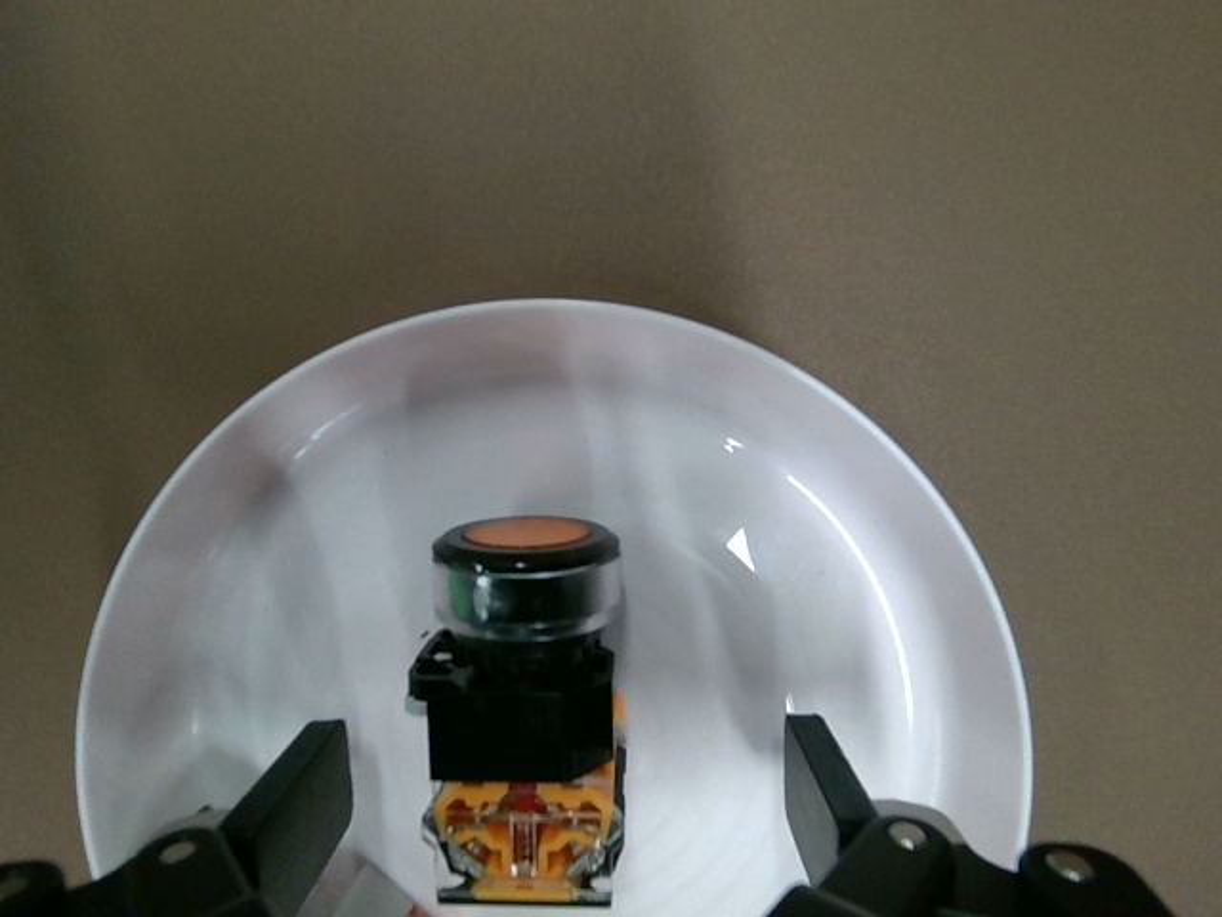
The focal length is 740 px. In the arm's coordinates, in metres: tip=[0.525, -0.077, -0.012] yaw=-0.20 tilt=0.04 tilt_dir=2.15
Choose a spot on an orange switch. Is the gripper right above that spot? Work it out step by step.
Orange switch: pixel (520, 723)
Where the gripper would land: (567, 730)
Gap right in the image ≈ -0.004 m
Gap up in the image ≈ 0.016 m
Image right, in the arm's axes = (cos(yaw), sin(yaw)) = (cos(-0.20), sin(-0.20)) = (0.980, -0.199)
Image up, in the arm's axes = (-sin(yaw), cos(yaw)) = (0.199, 0.980)
Move = gap right × image right + gap up × image up = -0.004 × (0.980, -0.199) + 0.016 × (0.199, 0.980) = (-0.001, 0.016) m
Target = tip + move = (0.525, -0.077) + (-0.001, 0.016) = (0.524, -0.061) m
Distance to move = √((-0.001)² + 0.016²) = 0.016 m
Lined up (within 0.02 m)? 0.016 < 0.02, so yes
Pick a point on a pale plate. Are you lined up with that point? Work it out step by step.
Pale plate: pixel (841, 554)
Where the gripper would land: (567, 730)
Gap right in the image ≈ 0.058 m
Gap up in the image ≈ 0.040 m
Image right, in the arm's axes = (cos(yaw), sin(yaw)) = (cos(-0.20), sin(-0.20)) = (0.980, -0.199)
Image up, in the arm's axes = (-sin(yaw), cos(yaw)) = (0.199, 0.980)
Move = gap right × image right + gap up × image up = 0.058 × (0.980, -0.199) + 0.040 × (0.199, 0.980) = (0.065, 0.028) m
Target = tip + move = (0.525, -0.077) + (0.065, 0.028) = (0.590, -0.049) m
Distance to move = √(0.065² + 0.028²) = 0.071 m
Lined up (within 0.02 m)? 0.071 ≥ 0.02, so no
